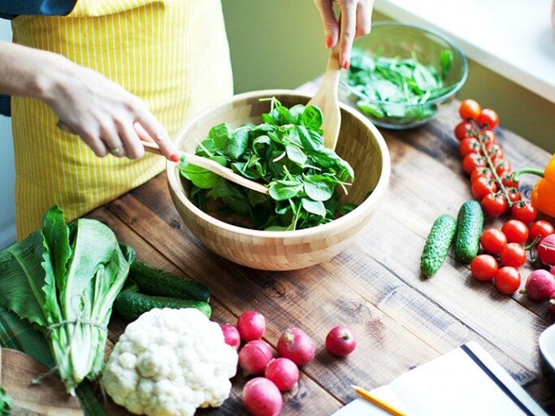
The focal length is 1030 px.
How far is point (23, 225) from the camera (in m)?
1.66
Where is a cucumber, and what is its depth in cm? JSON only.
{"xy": [148, 302], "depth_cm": 135.5}
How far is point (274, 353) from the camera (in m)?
1.35
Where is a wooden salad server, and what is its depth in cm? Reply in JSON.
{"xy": [330, 100], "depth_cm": 149.6}
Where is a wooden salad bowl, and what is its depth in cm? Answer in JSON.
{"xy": [285, 242], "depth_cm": 133.0}
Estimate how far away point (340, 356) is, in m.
1.35
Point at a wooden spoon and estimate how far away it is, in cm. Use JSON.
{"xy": [210, 168], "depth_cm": 140.0}
